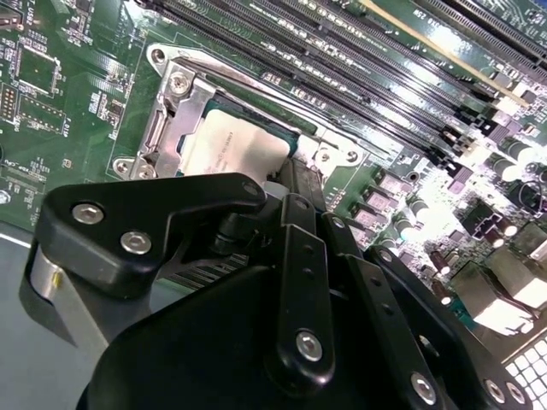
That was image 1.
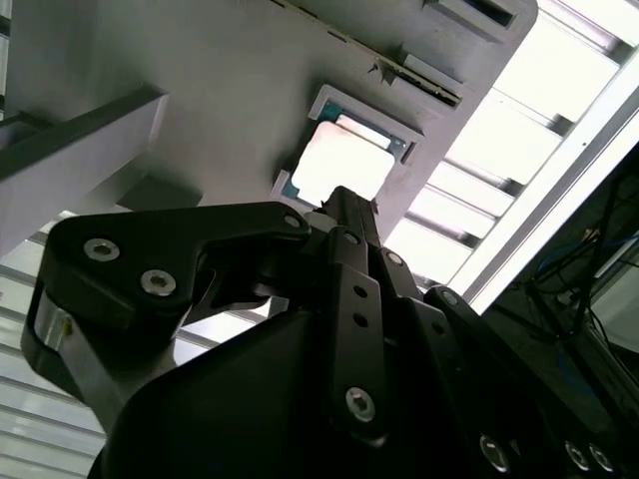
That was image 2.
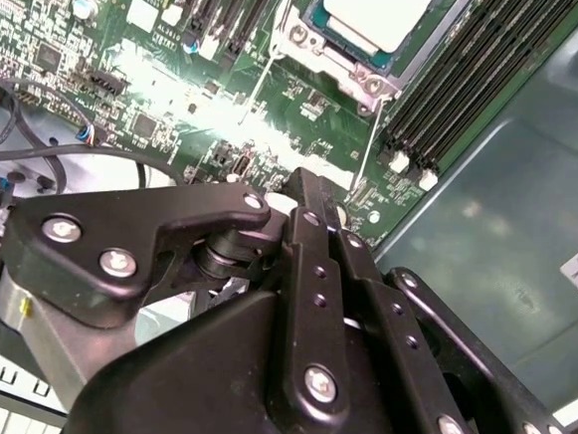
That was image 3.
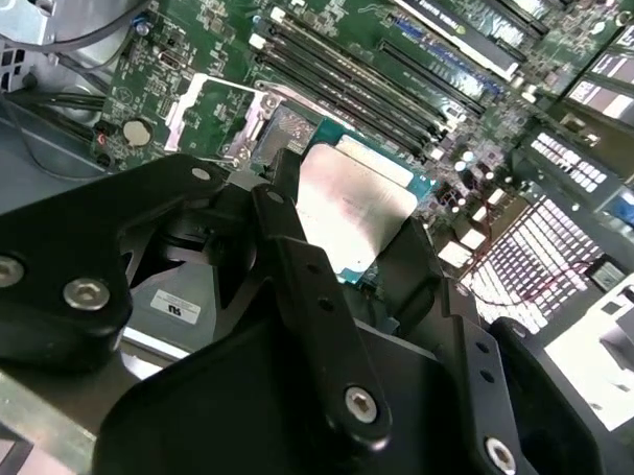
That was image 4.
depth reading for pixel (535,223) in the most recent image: 0.290 m.
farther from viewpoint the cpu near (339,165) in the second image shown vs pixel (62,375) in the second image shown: The cpu near (339,165) in the second image shown.
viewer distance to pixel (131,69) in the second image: 0.193 m.
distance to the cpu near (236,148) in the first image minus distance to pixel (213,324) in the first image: 0.082 m.
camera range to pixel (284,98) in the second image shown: 0.198 m.
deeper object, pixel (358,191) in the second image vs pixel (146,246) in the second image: Pixel (358,191) in the second image.
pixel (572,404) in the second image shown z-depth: 1.560 m.
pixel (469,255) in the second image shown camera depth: 0.250 m.
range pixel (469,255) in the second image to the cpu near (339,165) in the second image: 0.110 m.
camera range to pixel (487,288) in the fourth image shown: 0.305 m.
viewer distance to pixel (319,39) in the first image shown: 0.133 m.
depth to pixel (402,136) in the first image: 0.152 m.
